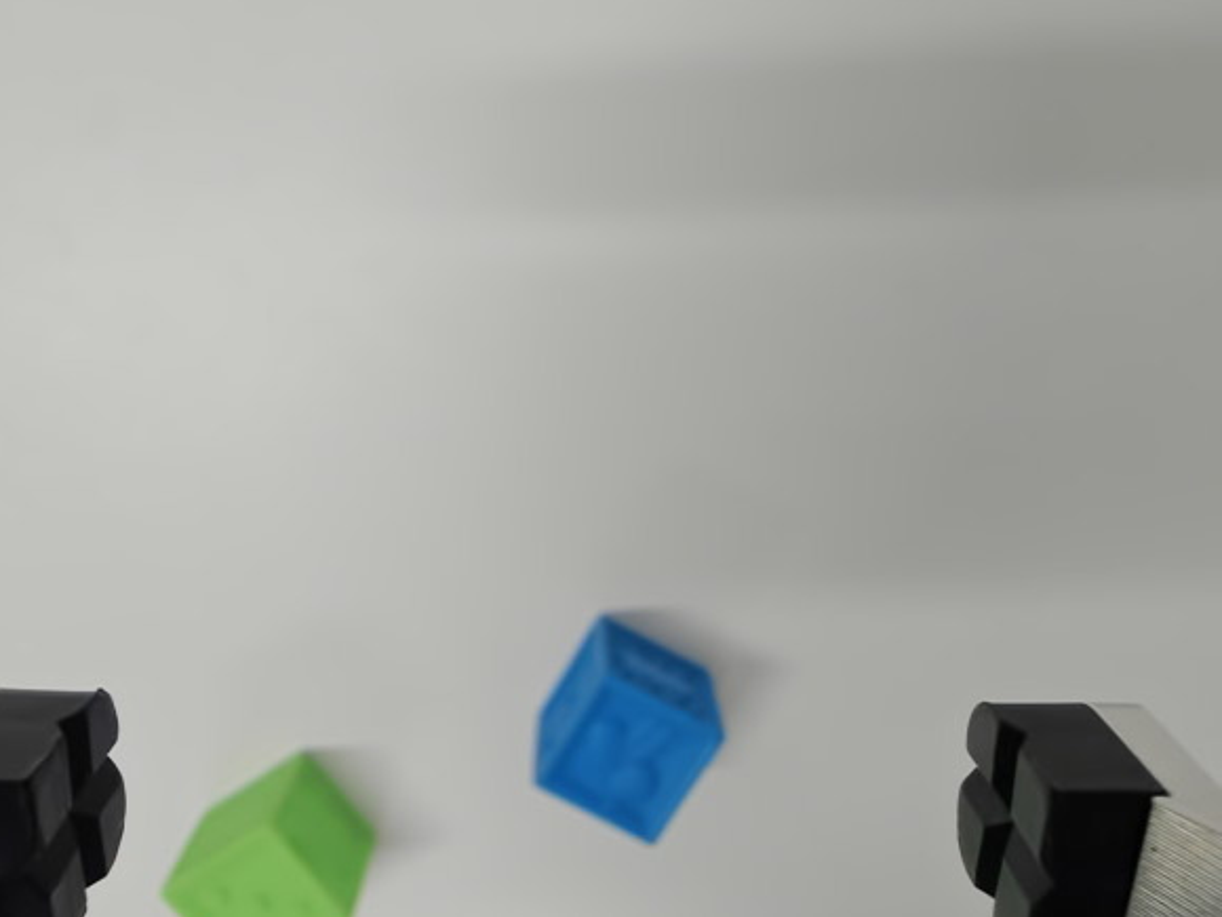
The vertical direction in the picture that takes the blue cube at (628, 724) to the green cube at (268, 873) is down.
In this picture, the blue cube at (628, 724) is positioned, with respect to the green cube at (268, 873), to the right.
